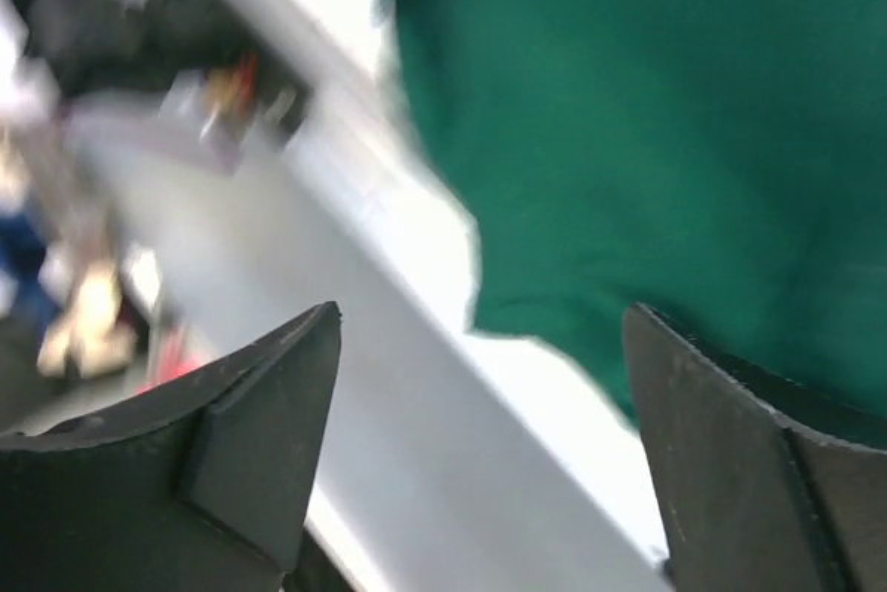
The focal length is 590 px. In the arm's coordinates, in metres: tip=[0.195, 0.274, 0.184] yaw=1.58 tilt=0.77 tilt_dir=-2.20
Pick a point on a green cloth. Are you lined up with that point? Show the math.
Green cloth: at (677, 83)
Spot straight below the gripper: (653, 196)
Error right in the picture ≈ 0.001 m
Error up in the picture ≈ 0.042 m
Picture right, in the arm's axes = (cos(yaw), sin(yaw)) = (cos(1.58), sin(1.58)) = (-0.009, 1.000)
Picture up, in the arm's axes = (-sin(yaw), cos(yaw)) = (-1.000, -0.009)
Move = error right × picture right + error up × picture up = 0.001 × (-0.009, 1.000) + 0.042 × (-1.000, -0.009) = (-0.042, 0.001) m
Goal = tip + move = (0.195, 0.274) + (-0.042, 0.001) = (0.153, 0.275) m
Distance to move = √((-0.042)² + 0.001²) = 0.042 m
Lined up (within 0.02 m)? 0.042 ≥ 0.02, so no
